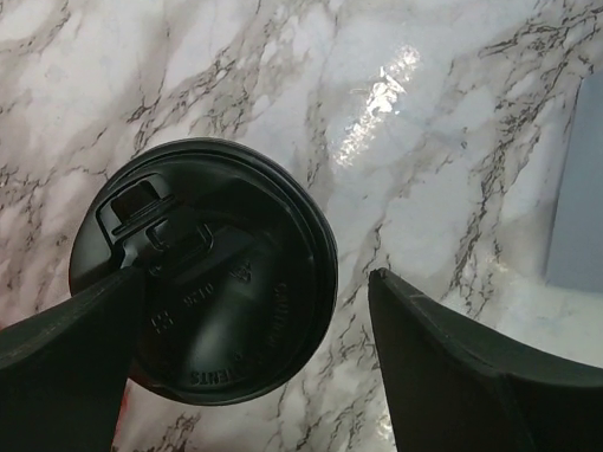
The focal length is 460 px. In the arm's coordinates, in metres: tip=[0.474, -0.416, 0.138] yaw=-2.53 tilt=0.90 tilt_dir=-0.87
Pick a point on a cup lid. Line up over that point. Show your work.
Cup lid: at (237, 282)
Spot straight below the gripper: (255, 275)
Offset right in the image ≈ -0.006 m
Offset up in the image ≈ -0.002 m
Image right, in the arm's axes = (cos(yaw), sin(yaw)) = (cos(-2.53), sin(-2.53)) = (-0.819, -0.574)
Image up, in the arm's axes = (-sin(yaw), cos(yaw)) = (0.574, -0.819)
Move = offset right × image right + offset up × image up = -0.006 × (-0.819, -0.574) + (-0.002) × (0.574, -0.819) = (0.004, 0.005) m
Target = tip + move = (0.474, -0.416) + (0.004, 0.005) = (0.478, -0.411) m
Distance to move = √(0.004² + 0.005²) = 0.006 m
Lined up before moving (within 0.02 m)? 0.006 < 0.02, so yes
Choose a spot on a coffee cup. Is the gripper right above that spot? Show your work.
Coffee cup: at (225, 241)
Spot straight below the gripper: (255, 275)
Offset right in the image ≈ -0.009 m
Offset up in the image ≈ 0.011 m
Image right, in the arm's axes = (cos(yaw), sin(yaw)) = (cos(-2.53), sin(-2.53)) = (-0.819, -0.574)
Image up, in the arm's axes = (-sin(yaw), cos(yaw)) = (0.574, -0.819)
Move = offset right × image right + offset up × image up = -0.009 × (-0.819, -0.574) + 0.011 × (0.574, -0.819) = (0.014, -0.004) m
Target = tip + move = (0.474, -0.416) + (0.014, -0.004) = (0.488, -0.420) m
Distance to move = √(0.014² + (-0.004)²) = 0.015 m
Lined up (within 0.02 m)? 0.015 < 0.02, so yes
